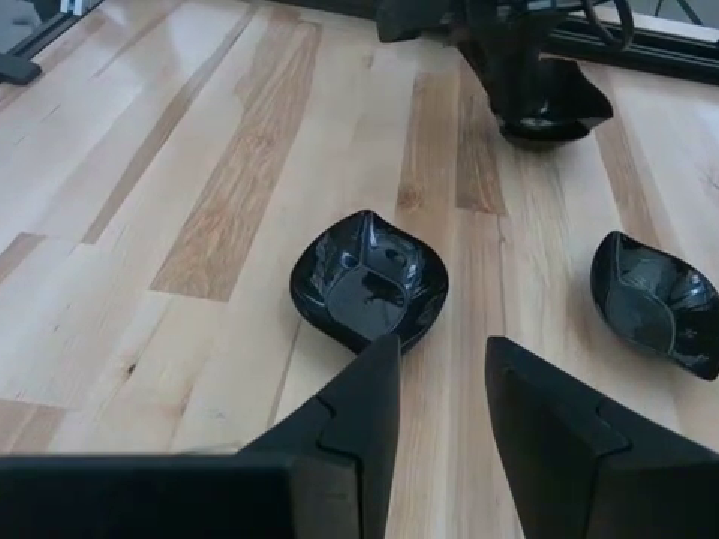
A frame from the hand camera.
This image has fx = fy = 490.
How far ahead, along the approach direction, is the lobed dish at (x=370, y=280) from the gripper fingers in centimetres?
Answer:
17.3 centimetres
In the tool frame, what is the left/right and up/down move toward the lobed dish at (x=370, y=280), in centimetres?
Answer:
left by 2.6 centimetres, then down by 5.1 centimetres
